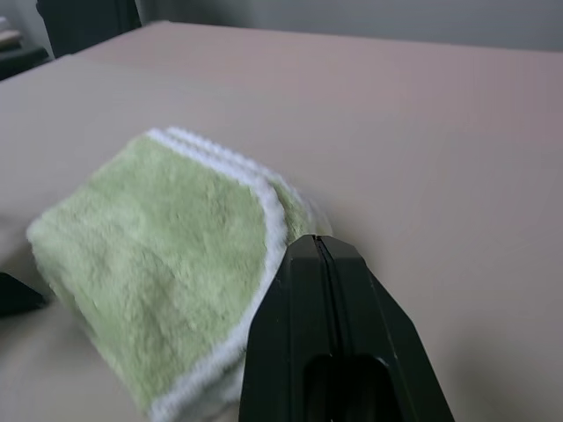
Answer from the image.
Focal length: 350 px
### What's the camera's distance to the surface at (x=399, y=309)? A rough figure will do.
about 7 cm

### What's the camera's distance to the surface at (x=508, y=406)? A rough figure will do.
about 12 cm

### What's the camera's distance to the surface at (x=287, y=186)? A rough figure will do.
about 16 cm

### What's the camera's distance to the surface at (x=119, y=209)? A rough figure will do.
about 18 cm

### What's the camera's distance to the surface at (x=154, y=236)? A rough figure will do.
about 16 cm

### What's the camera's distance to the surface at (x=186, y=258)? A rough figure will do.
about 15 cm

